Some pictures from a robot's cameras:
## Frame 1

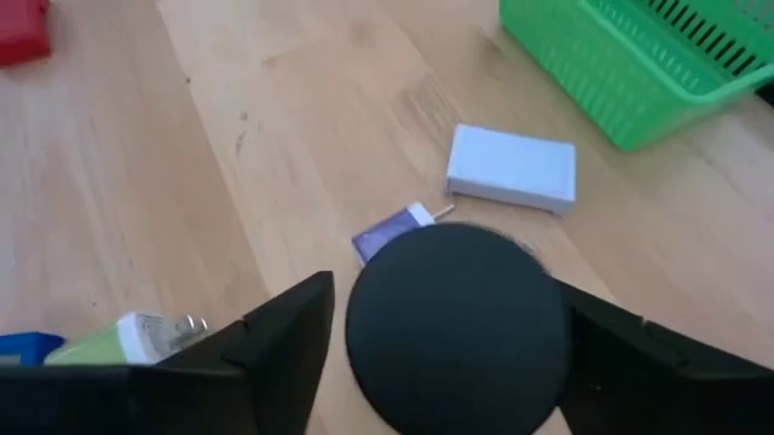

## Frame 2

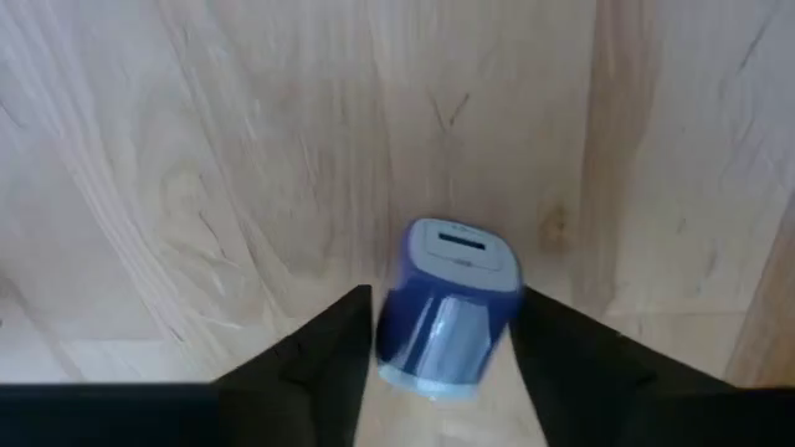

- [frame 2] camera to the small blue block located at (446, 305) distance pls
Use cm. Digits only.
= 8.8
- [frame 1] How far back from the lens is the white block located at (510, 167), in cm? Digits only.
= 19.3
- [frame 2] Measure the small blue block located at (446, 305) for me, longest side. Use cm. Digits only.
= 4.3
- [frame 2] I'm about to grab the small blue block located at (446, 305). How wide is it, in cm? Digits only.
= 2.8
